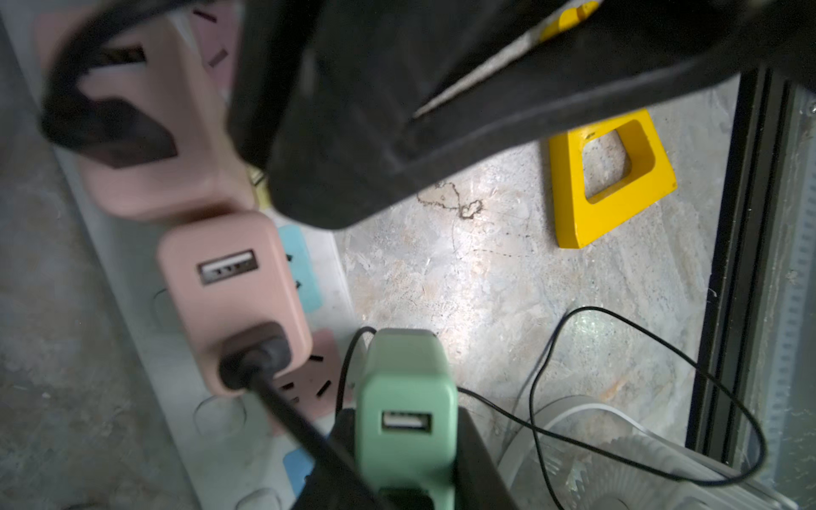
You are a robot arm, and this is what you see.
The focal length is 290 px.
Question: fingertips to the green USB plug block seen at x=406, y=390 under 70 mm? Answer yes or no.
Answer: yes

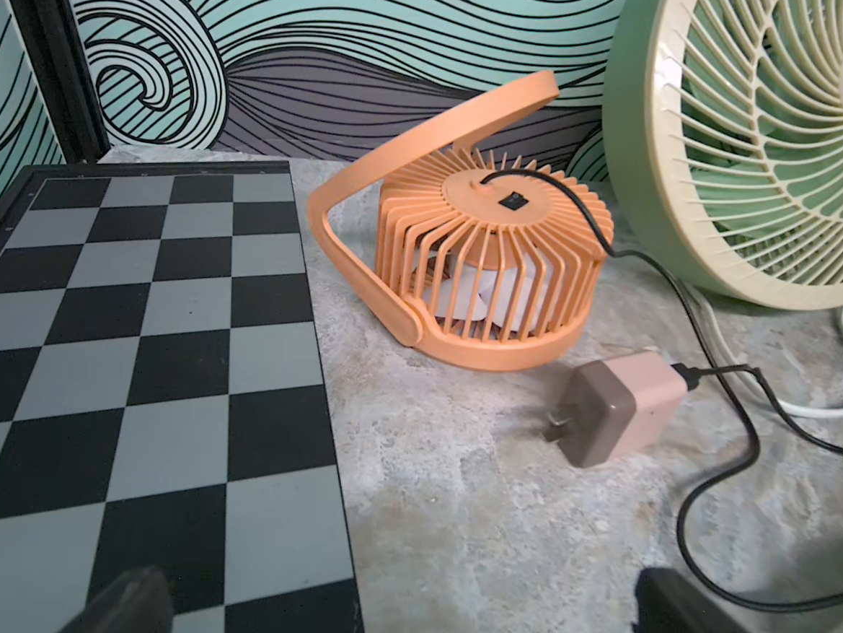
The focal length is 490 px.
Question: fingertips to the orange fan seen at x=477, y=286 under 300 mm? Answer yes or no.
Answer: yes

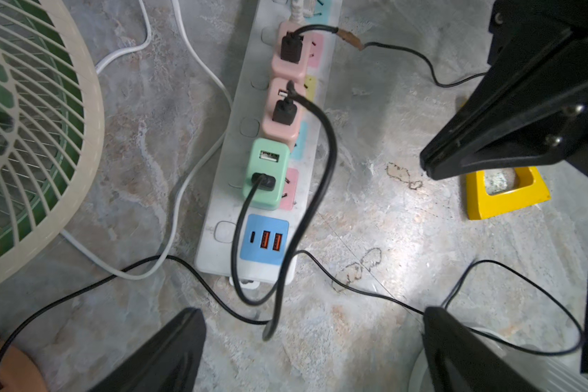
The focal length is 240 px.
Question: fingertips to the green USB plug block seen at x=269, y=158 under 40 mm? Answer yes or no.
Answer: no

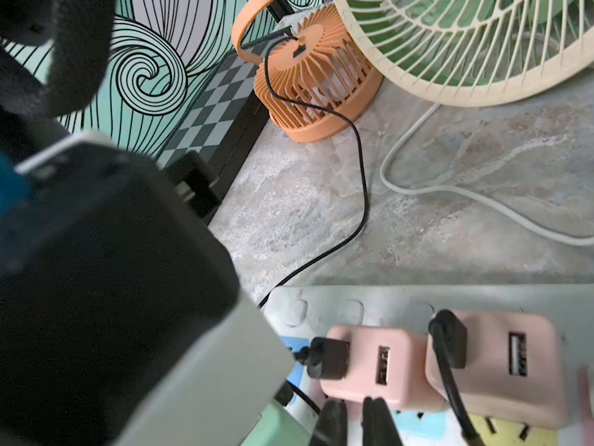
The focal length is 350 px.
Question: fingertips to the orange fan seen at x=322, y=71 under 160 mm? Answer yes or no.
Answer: no

